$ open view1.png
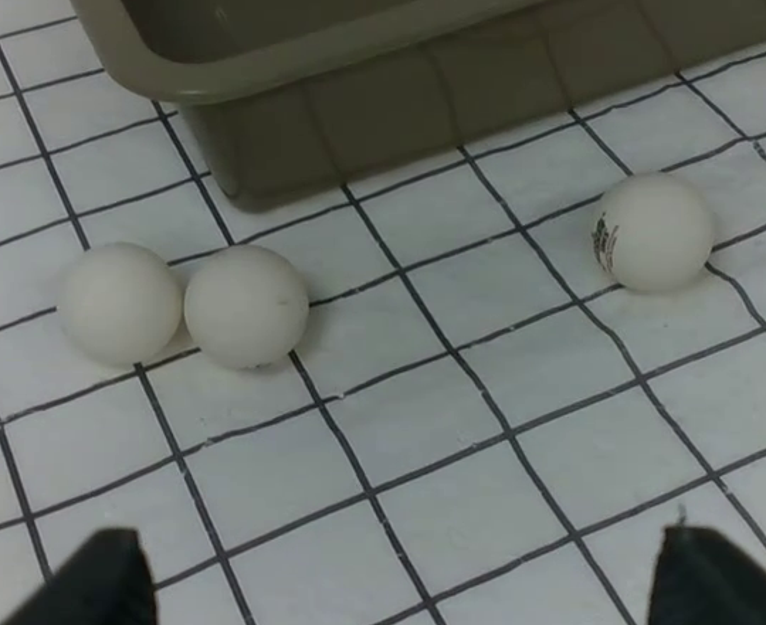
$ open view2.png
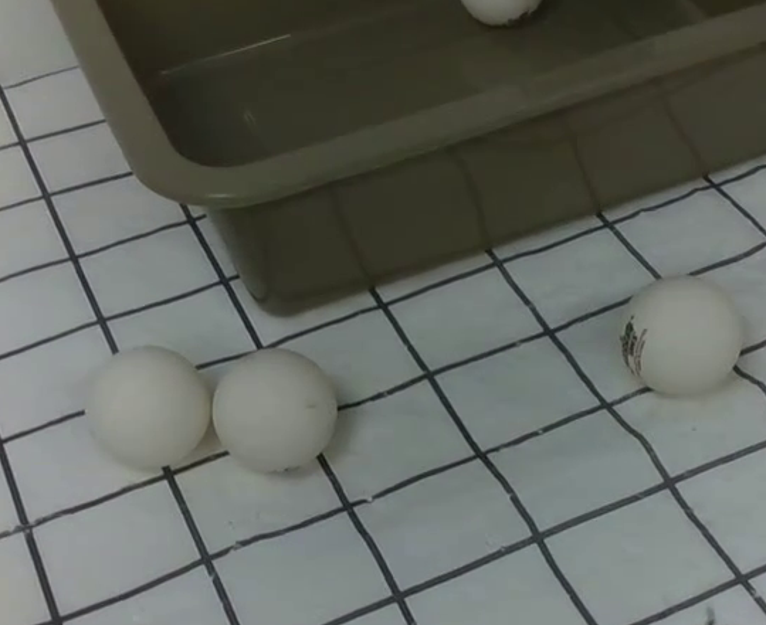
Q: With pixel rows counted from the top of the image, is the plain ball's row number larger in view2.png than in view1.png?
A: Yes.
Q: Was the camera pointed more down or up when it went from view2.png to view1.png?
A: Down.
